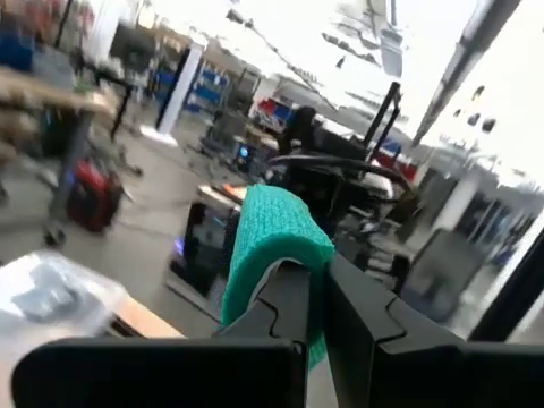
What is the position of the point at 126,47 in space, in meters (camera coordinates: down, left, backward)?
(-1.533, 1.421, -3.589)

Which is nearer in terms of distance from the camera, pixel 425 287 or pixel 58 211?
pixel 58 211

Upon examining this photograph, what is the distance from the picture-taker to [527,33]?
2.95 meters

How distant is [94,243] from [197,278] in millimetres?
749

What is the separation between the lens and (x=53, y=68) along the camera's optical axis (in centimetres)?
170.9

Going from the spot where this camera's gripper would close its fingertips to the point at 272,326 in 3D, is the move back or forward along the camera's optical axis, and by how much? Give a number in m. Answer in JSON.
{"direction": "back", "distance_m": 0.047}

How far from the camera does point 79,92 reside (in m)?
1.91

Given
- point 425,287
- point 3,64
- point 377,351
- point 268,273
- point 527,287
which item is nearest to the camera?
point 377,351

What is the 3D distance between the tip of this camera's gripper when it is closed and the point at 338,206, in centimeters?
20.2

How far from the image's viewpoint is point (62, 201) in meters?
2.23

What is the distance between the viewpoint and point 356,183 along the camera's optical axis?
1.081 feet

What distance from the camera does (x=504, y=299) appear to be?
20.56 inches

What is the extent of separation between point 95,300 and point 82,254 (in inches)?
75.55

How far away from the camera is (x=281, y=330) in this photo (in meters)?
0.06

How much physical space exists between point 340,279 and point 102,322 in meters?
0.64

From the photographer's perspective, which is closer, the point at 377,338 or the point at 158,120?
the point at 377,338

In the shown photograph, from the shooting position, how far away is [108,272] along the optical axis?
91.30 inches

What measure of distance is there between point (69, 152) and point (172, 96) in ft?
4.07

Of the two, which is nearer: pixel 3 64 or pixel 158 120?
pixel 3 64

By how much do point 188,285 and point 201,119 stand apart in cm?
306.1

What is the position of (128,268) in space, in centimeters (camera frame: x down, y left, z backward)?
(43.0, 96.2, -246.7)

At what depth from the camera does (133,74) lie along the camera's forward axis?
3.71m

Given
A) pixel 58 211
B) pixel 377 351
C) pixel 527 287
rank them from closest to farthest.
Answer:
pixel 377 351 < pixel 527 287 < pixel 58 211

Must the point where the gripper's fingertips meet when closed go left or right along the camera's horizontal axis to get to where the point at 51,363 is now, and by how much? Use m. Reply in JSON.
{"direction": "left", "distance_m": 0.032}

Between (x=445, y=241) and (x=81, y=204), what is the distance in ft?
9.58

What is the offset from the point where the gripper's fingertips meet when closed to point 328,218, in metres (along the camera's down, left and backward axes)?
(-0.008, -0.035, -0.195)

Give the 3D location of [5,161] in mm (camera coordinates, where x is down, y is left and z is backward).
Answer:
(-245, 1537, -2113)
